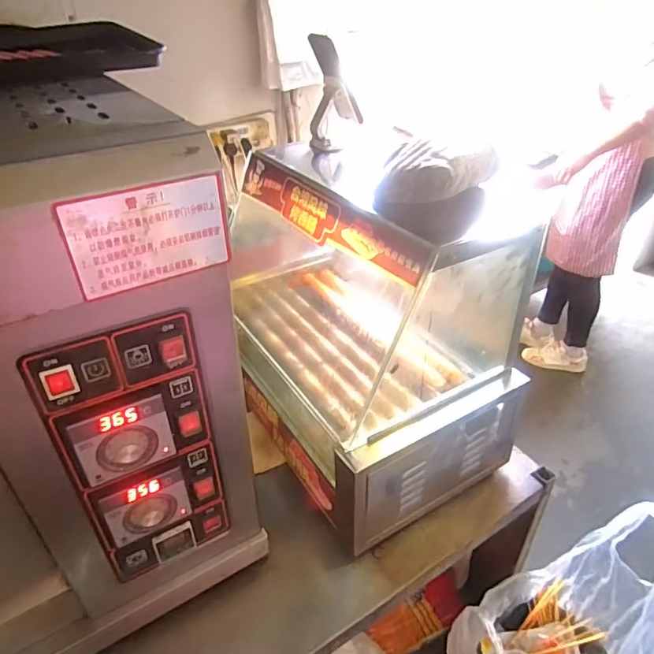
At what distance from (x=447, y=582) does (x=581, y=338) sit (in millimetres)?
1237

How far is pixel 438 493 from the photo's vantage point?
2.689ft

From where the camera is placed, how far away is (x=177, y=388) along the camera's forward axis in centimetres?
52.2

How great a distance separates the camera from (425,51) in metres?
1.89

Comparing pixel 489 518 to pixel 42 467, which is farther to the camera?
pixel 489 518

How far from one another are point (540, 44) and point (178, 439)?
1746mm

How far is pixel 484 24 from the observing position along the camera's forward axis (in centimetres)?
173.2

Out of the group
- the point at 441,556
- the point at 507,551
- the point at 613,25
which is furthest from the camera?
the point at 613,25

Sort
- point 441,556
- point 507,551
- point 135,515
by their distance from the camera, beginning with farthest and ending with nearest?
point 507,551
point 441,556
point 135,515

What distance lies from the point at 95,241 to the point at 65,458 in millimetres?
235

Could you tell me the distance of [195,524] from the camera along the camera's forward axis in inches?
25.13

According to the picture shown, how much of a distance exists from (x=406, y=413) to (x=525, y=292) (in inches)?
9.84

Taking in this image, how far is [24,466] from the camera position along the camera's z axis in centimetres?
47.7

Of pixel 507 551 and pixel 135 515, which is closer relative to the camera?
pixel 135 515

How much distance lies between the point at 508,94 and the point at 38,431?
1.88 m

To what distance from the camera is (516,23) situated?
65.62 inches

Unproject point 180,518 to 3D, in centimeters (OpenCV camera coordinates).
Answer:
(-18.0, 23.4, 61.0)

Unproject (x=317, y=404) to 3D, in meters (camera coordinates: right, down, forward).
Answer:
(-0.014, 0.121, 0.772)

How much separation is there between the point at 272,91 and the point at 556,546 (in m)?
1.54

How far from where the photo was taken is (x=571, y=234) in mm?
1846

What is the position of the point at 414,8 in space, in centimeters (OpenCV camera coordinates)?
(32.2, -116.7, 182.1)

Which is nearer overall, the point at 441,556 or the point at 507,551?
the point at 441,556

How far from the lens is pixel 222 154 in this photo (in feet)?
4.04
